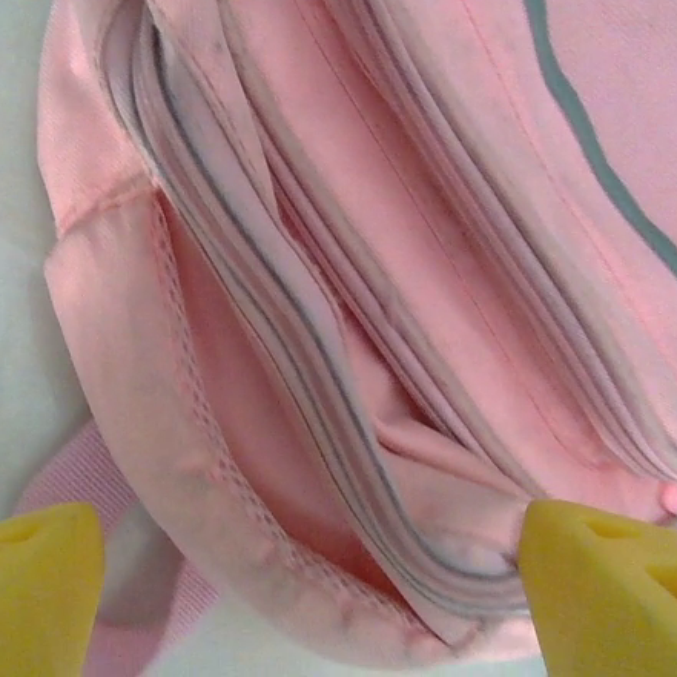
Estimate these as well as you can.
<question>From the camera's view, which way should the gripper move to get away from the pink webbing strap at pixel [125, 650]: right or left?</question>
<answer>Right</answer>
<question>With pixel x growing to the right, is the pink webbing strap at pixel [125, 650]'s x-coordinate smaller or larger than the gripper's in the camera image?</question>
<answer>Smaller</answer>
